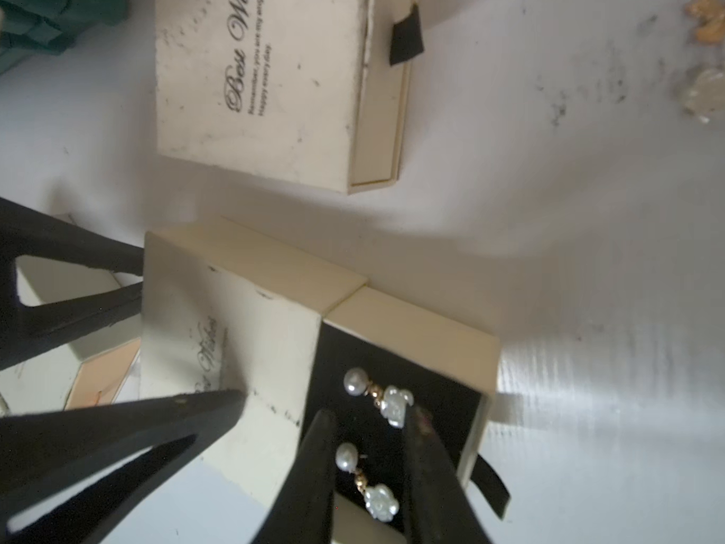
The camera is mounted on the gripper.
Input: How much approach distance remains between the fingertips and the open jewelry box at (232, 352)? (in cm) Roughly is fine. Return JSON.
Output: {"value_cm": 3}
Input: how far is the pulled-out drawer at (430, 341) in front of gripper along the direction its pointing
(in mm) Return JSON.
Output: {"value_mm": 20}
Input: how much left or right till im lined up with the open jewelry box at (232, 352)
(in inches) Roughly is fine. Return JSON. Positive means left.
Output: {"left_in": 2}
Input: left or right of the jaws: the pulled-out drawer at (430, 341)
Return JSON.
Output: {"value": "right"}
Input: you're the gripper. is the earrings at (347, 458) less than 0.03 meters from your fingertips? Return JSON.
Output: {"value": true}
